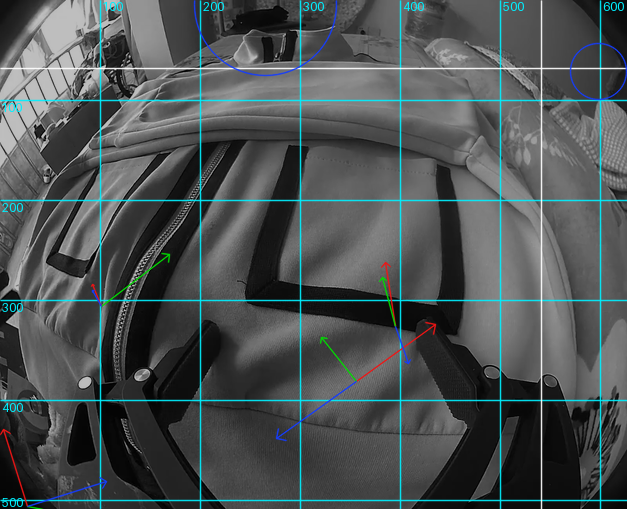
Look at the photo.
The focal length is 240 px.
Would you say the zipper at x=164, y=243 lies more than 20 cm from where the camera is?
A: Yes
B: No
B
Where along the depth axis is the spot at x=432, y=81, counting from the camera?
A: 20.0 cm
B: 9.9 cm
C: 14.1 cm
A
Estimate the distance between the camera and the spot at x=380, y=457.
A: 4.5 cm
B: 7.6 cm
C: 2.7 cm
B
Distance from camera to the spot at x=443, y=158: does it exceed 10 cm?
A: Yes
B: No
A
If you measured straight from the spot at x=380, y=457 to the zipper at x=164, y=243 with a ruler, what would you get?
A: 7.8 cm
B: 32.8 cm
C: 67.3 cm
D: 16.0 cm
D
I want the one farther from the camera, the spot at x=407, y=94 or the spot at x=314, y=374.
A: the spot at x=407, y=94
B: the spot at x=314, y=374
A
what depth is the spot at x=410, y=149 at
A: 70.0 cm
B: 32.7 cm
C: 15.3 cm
C
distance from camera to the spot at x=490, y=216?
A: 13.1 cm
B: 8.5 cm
A
